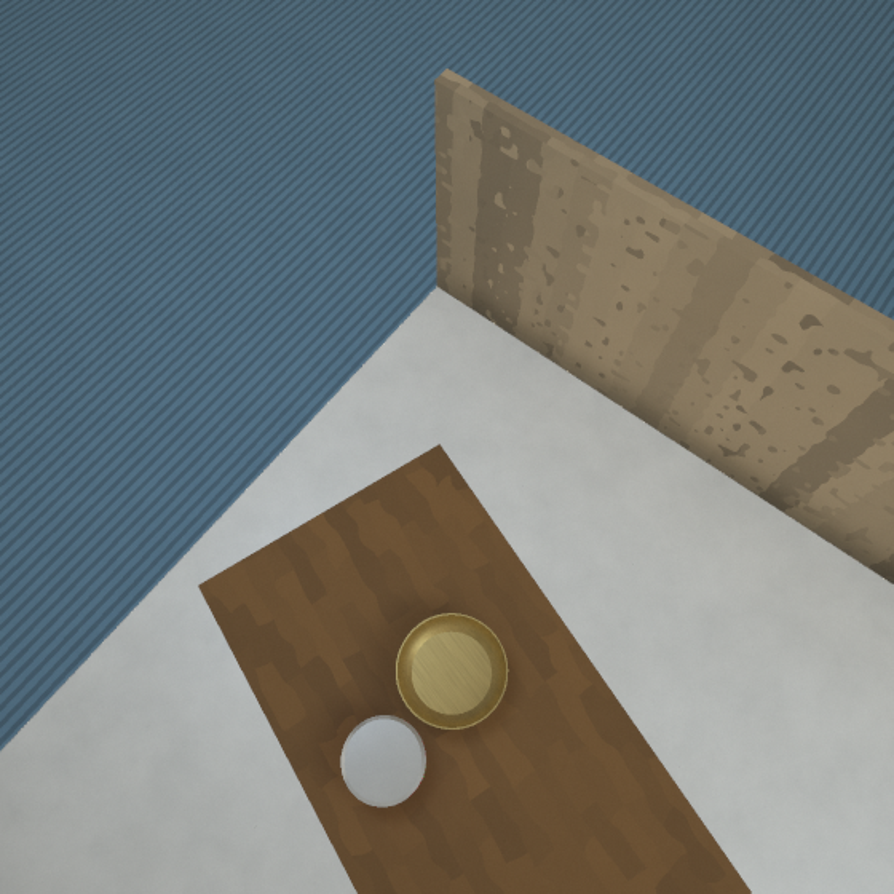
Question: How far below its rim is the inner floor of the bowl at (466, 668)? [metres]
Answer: About 0.022 m

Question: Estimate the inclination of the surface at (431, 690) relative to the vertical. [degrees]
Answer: About 90 degrees

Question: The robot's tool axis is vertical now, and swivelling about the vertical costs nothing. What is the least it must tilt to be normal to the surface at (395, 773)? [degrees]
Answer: About 0 degrees

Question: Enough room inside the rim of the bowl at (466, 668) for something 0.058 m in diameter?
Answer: Yes

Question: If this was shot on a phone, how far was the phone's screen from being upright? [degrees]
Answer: About 67 degrees

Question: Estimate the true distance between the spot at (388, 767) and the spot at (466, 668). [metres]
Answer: About 0.129 m

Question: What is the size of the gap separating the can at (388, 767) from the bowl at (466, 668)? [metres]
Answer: About 0.010 m

